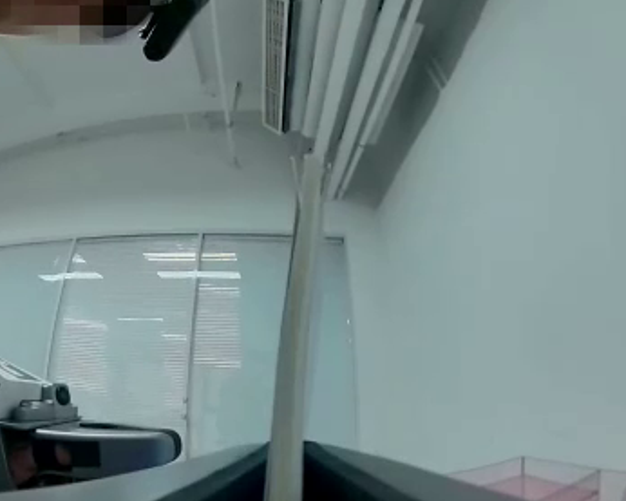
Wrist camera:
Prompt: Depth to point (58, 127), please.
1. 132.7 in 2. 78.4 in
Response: 2.

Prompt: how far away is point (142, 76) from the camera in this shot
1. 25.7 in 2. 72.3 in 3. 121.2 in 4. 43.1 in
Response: 2.

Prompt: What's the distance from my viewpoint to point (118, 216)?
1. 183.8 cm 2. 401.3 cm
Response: 1.

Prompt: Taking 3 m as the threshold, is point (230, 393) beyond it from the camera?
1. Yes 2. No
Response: 2.

